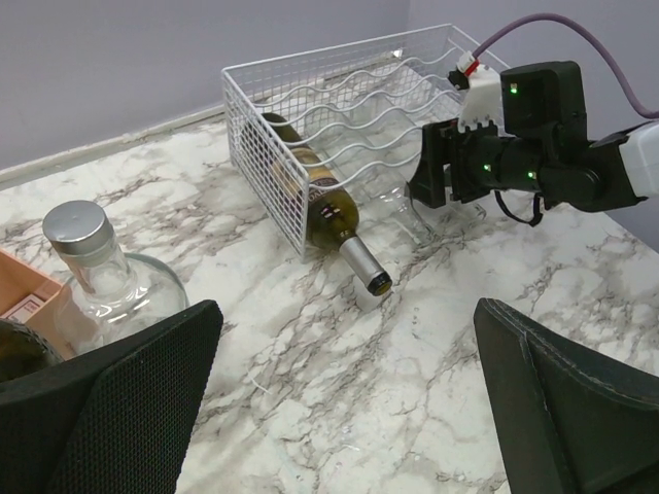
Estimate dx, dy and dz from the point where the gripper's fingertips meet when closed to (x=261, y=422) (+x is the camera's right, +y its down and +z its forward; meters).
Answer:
(-0.071, 0.149, 0.285)

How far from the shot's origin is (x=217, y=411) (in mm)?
438

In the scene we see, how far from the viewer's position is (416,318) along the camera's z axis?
1.699ft

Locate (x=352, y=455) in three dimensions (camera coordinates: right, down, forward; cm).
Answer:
(2.2, 19.9, 42.1)

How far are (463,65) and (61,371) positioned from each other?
496 millimetres

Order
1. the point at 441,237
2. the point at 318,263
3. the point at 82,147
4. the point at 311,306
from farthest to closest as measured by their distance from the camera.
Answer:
1. the point at 82,147
2. the point at 441,237
3. the point at 318,263
4. the point at 311,306

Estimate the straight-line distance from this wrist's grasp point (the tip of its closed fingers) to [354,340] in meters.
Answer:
0.358

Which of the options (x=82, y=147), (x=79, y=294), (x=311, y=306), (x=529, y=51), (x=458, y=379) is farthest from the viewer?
(x=529, y=51)

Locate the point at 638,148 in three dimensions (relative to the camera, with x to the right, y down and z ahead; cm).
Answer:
(24.2, -7.7, 32.8)

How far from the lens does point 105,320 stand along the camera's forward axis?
0.330 meters

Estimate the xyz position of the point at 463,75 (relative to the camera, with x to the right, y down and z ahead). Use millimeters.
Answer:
(148, -189, 481)

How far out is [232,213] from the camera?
1.951 ft

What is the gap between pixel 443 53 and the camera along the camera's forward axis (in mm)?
844

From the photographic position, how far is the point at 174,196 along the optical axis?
0.605 m

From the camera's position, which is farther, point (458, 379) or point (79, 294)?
point (458, 379)

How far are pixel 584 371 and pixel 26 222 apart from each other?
0.631 meters

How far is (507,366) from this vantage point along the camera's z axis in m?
0.114

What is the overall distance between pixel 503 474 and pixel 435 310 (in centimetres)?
18.8

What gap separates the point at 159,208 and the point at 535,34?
24.45 inches

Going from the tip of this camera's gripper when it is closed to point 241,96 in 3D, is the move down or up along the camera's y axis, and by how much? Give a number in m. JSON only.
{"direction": "up", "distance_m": 0.189}

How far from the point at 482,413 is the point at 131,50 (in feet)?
2.038

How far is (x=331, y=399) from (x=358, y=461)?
65 mm

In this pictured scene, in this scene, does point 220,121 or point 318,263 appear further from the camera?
point 220,121

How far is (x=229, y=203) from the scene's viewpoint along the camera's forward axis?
0.606 m

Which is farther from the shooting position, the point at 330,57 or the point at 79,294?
the point at 330,57

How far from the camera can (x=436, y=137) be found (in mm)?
498

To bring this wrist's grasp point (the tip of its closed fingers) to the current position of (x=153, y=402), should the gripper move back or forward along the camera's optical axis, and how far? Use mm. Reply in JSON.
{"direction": "back", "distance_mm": 44}
